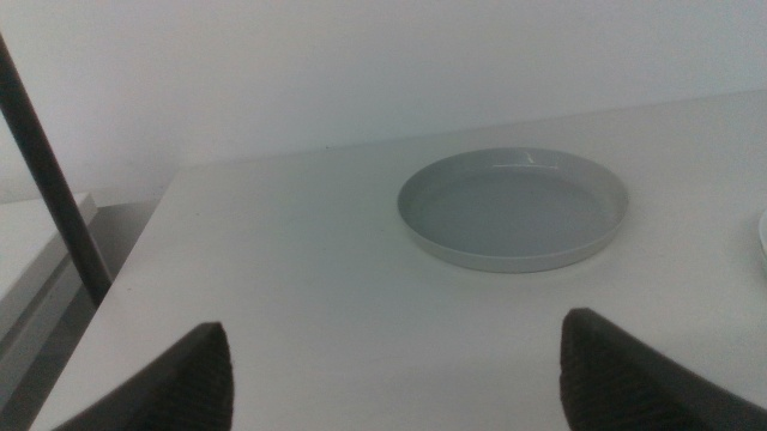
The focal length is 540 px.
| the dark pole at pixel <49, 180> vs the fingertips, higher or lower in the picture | higher |
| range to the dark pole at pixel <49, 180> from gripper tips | 14.5 inches |
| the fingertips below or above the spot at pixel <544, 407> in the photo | above |
